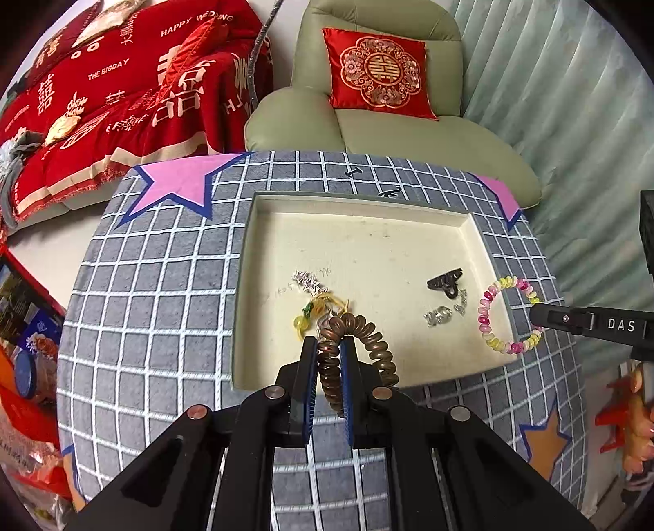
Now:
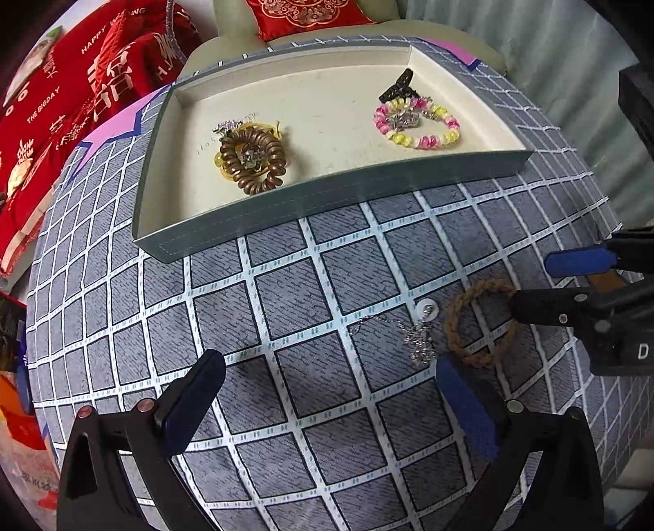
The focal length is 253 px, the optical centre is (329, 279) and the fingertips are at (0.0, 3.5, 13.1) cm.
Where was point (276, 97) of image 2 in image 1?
[349, 252]
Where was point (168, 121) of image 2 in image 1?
[249, 240]
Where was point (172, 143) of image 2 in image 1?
[251, 266]
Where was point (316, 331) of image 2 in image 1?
[341, 463]
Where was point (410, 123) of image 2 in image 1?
[443, 320]
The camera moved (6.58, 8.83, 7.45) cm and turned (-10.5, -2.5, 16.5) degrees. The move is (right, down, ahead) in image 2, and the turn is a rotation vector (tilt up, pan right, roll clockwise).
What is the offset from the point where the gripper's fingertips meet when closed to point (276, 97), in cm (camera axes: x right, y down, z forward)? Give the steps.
Match in image 1: (349, 252)
Lens distortion: too large to triangulate
Depth by eye ≈ 19.1 cm
Right of the camera ≈ -5.1 cm
Down from the camera ≈ -17.4 cm
Offset = (right, down, depth) − fingertips = (-5.1, -17.4, 19.1) − (0.0, 3.5, 13.1) = (-5.1, -20.9, 6.0) cm
Between the fingers? no
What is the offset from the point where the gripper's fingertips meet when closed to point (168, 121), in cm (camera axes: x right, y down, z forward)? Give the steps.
Match in image 1: (249, 240)
Lens distortion: too large to triangulate
Depth by eye ≈ 16.4 cm
Right of the camera ≈ -15.0 cm
Down from the camera ≈ -14.6 cm
Offset = (right, down, depth) − fingertips = (-15.0, -14.6, 16.4) − (0.0, 3.5, 13.1) = (-15.0, -18.1, 3.3) cm
Between the fingers? no
